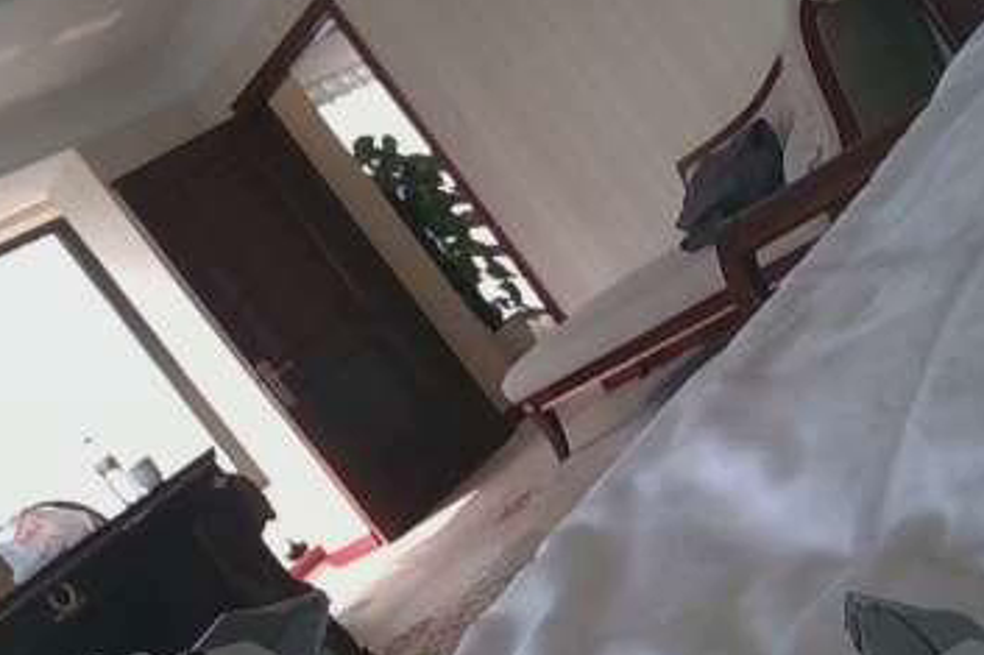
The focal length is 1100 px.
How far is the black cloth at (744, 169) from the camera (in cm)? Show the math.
Physical size ≈ 40.1 cm
Edges: (679, 223), (780, 140)
Size in the image = sqrt((780 - 679)^2 + (223 - 140)^2) = 131 px
Depth = focal length * physical size / size in the image = 1100 * 40.1 / 131 = 336.7 cm
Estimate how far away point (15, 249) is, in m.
4.849
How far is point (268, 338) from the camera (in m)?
4.697
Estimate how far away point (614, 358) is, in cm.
363.5
